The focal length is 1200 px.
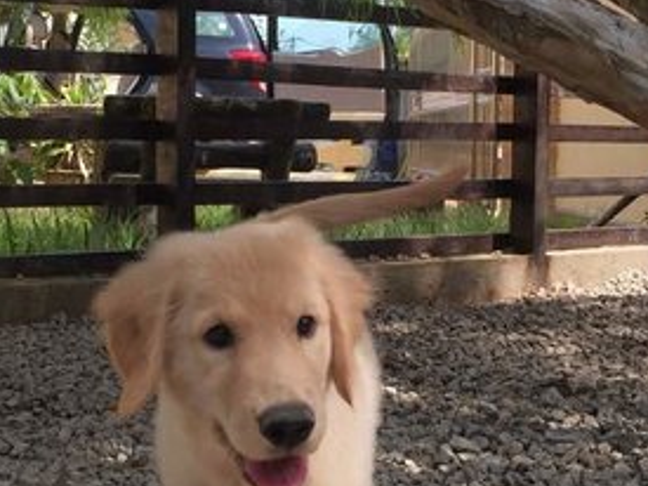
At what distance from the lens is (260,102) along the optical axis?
23.2ft

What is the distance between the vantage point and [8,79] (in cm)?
1069

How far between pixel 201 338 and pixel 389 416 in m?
2.21

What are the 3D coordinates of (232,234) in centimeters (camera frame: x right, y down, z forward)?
(-20, -2, 254)

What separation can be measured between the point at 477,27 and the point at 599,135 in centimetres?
445

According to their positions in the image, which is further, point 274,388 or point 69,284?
point 69,284

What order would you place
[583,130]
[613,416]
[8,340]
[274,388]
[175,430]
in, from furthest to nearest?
[583,130], [8,340], [613,416], [175,430], [274,388]

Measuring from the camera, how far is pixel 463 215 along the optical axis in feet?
30.3

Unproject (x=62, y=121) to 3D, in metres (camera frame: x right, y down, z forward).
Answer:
(-1.37, -0.63, 6.27)

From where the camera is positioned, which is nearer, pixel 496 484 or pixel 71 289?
pixel 496 484

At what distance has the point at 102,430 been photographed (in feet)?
13.8

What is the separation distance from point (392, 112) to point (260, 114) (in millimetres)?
1859

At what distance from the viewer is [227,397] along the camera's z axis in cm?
228

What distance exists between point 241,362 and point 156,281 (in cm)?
31

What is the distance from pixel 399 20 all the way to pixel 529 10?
119 inches

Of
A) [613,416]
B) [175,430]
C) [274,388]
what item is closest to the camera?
[274,388]

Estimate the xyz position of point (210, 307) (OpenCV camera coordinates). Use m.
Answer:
(-0.22, 0.13, 2.35)

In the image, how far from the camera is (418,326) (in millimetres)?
6240

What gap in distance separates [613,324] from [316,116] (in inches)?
89.3

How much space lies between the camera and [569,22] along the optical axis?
3788 mm

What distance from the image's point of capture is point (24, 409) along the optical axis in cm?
448

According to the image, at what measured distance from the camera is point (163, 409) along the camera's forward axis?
267 cm
